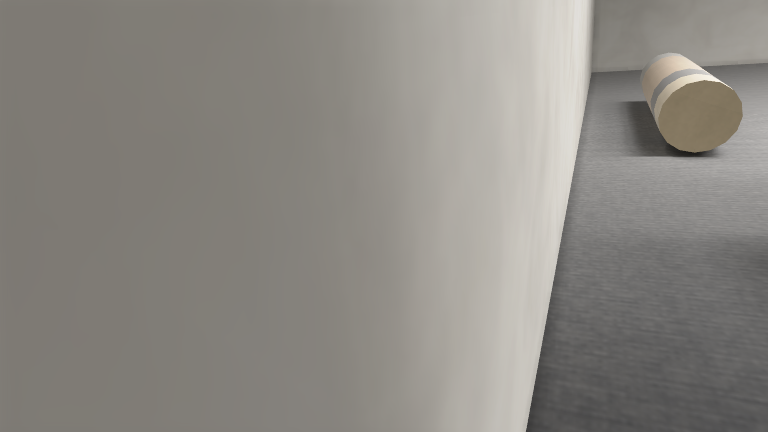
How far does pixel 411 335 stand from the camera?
0.886 ft

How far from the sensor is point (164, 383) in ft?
0.368

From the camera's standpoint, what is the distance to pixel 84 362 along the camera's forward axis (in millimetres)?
94

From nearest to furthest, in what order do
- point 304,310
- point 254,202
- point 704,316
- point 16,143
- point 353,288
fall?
1. point 16,143
2. point 254,202
3. point 304,310
4. point 353,288
5. point 704,316

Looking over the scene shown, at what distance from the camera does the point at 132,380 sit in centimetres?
10.4

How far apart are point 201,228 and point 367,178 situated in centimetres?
9.6

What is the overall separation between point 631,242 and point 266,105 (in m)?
1.590

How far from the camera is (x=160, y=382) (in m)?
0.111

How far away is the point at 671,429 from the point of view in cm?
84.8

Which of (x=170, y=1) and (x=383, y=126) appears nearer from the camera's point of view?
(x=170, y=1)

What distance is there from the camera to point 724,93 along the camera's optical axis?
2.112 meters

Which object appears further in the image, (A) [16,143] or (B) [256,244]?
(B) [256,244]

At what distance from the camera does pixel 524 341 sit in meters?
0.779

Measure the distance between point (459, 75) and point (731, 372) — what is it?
38.22 inches

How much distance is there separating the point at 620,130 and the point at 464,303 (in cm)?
282.5

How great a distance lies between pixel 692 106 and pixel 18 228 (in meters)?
2.574

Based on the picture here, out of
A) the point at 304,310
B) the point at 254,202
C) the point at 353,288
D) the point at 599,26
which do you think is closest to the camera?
the point at 254,202

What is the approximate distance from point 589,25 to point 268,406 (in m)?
3.892

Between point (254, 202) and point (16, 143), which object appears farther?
point (254, 202)

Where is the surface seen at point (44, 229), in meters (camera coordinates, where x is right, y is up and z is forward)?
(-0.059, -0.002, 0.086)

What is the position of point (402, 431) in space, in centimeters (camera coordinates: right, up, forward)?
(1.0, -11.6, 26.5)

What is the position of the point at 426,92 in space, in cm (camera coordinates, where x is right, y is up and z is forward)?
(2.3, 6.8, 27.1)

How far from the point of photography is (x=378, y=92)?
21.2 cm
